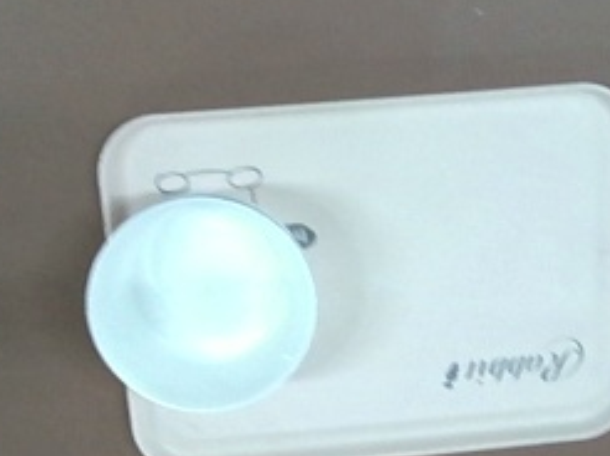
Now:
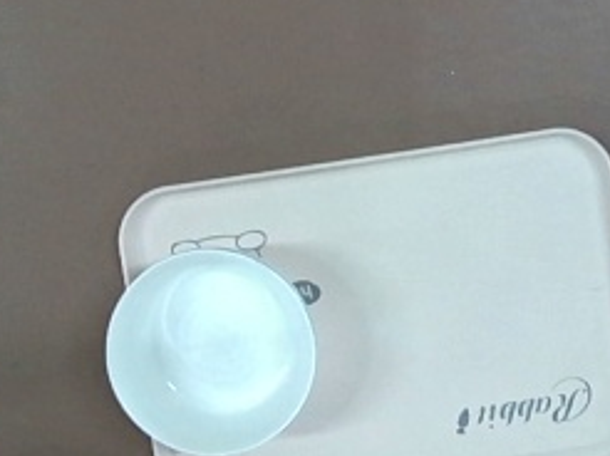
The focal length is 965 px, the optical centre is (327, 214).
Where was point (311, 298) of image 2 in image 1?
[306, 243]
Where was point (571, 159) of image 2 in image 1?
[595, 117]
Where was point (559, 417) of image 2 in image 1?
[548, 377]
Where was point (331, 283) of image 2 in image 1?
[327, 228]
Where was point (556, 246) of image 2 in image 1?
[568, 205]
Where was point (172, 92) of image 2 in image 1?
[167, 8]
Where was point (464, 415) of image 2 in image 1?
[454, 369]
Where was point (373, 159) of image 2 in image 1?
[385, 100]
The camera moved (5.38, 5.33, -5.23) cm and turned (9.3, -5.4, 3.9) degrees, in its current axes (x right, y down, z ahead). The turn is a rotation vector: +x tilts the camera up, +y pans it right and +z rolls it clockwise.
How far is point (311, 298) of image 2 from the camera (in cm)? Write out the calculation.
In image 1: (306, 243)
Lens distortion: small
Without the rotation = (306, 243) rotated by (-9.3, 5.4, -3.9) degrees = (405, 400)
Parallax in y = 400 - 298 = 102 px
Pixels from centre = 400 - 214 = 186 px
Depth = (focal length * move down - pixels from centre * move ahead) / parallax = (965 * 5.33 - 186 * (-5.23)) / 102 = (5143.45 - (-972.78)) / 102 = 6116.23 / 102 = 60.0 cm
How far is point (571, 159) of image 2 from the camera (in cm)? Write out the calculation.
In image 1: (595, 117)
Lens distortion: small
Without the rotation = (595, 117) rotated by (-9.3, 5.4, -3.9) degrees = (692, 252)
Parallax in x = 692 - 571 = 121 px
Pixels from centre = 692 - 327 = 365 px
Depth = (focal length * move right - pixels from centre * move ahead) / parallax = (965 * 5.38 - 365 * (-5.23)) / 121 = (5191.7 - (-1908.95)) / 121 = 7100.65 / 121 = 58.7 cm
